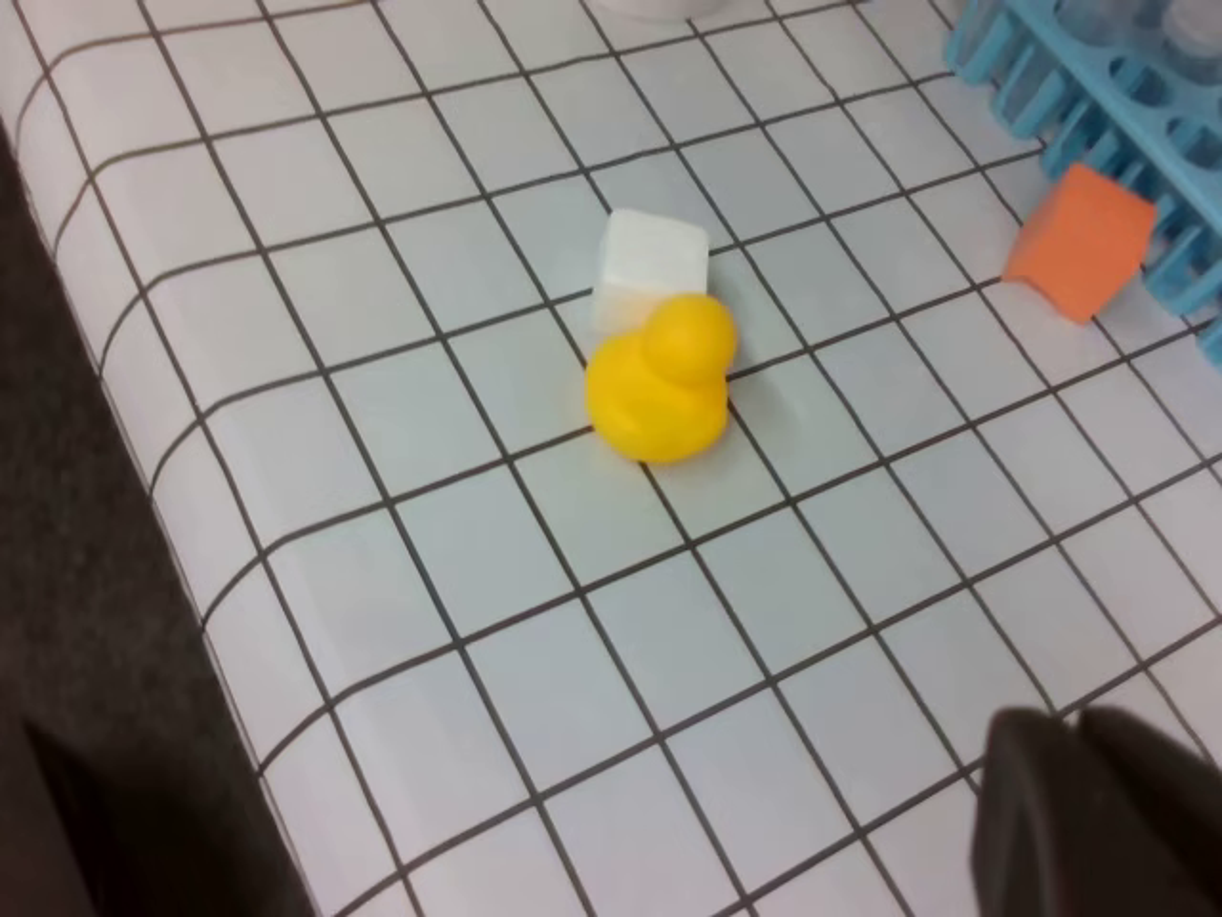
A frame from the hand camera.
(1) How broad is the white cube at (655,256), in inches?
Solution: 1.3 inches
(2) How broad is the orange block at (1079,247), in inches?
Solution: 1.6 inches
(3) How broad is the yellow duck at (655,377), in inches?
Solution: 1.6 inches
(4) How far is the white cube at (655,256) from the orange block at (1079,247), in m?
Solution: 0.162 metres
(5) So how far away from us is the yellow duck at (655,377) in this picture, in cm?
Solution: 34.6 centimetres
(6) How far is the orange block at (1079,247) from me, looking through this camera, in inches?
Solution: 16.4 inches
